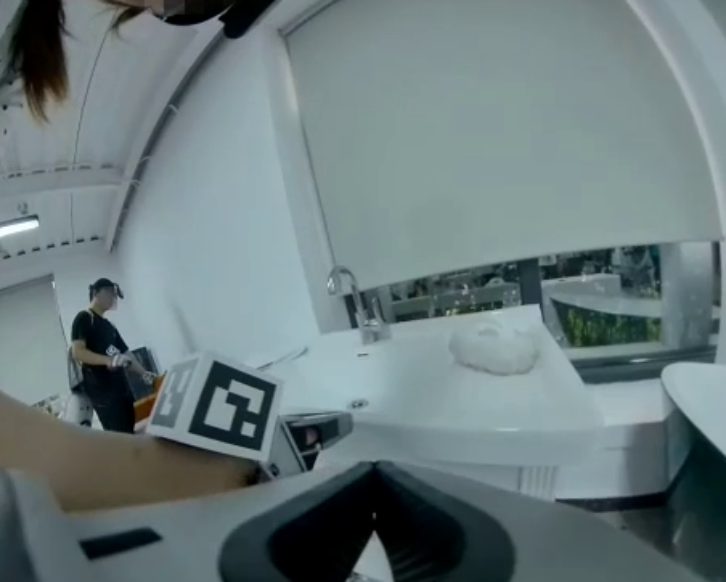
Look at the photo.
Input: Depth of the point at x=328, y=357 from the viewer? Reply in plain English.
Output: The estimated depth of the point at x=328, y=357 from the camera is 32.1 in.
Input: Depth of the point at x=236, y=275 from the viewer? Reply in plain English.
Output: The estimated depth of the point at x=236, y=275 from the camera is 46.4 in.
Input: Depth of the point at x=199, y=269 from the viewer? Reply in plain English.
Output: The estimated depth of the point at x=199, y=269 from the camera is 54.3 in.
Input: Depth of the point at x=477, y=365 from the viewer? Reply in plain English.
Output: The estimated depth of the point at x=477, y=365 from the camera is 15.5 in.
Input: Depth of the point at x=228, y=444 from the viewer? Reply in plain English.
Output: The estimated depth of the point at x=228, y=444 from the camera is 4.8 in.
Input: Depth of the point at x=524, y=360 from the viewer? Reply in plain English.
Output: The estimated depth of the point at x=524, y=360 from the camera is 13.2 in.
